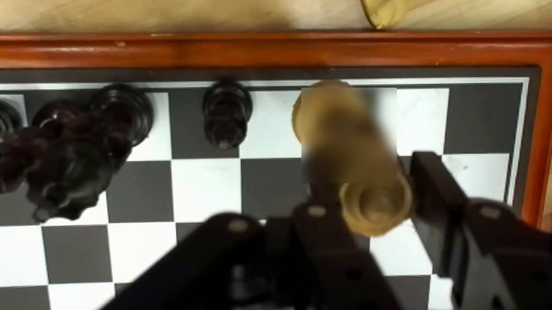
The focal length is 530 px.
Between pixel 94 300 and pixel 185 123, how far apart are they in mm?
127

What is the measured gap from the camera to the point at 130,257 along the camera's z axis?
322mm

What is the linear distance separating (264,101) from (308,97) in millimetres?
60

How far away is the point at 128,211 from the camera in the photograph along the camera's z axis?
0.313 meters

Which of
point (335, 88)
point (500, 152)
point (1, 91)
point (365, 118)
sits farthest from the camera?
point (500, 152)

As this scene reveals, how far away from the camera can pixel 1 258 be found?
1.049 feet

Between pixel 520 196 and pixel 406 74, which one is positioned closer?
pixel 406 74

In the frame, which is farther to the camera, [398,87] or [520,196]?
[520,196]

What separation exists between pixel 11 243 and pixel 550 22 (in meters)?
0.344

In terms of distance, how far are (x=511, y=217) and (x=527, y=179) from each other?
0.717 ft

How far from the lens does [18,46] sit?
29.1cm

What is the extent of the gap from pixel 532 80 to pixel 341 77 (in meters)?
0.110

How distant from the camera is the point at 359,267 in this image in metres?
0.098

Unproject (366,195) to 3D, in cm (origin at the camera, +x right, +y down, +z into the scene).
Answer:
(2.6, 1.2, 15.4)

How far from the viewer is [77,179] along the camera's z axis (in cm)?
19.5

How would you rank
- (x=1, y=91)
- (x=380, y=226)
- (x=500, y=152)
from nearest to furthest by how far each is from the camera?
(x=380, y=226) → (x=1, y=91) → (x=500, y=152)

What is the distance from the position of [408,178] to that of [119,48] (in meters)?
0.194

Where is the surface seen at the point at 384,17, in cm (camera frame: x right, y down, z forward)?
(6.1, -7.7, 29.5)

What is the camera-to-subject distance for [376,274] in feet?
0.317

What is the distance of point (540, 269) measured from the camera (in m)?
0.099

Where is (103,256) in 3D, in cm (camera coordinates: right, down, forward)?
(-10.3, 6.0, 32.2)

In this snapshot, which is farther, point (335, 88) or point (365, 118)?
point (335, 88)

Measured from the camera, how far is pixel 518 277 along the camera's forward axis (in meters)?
0.096
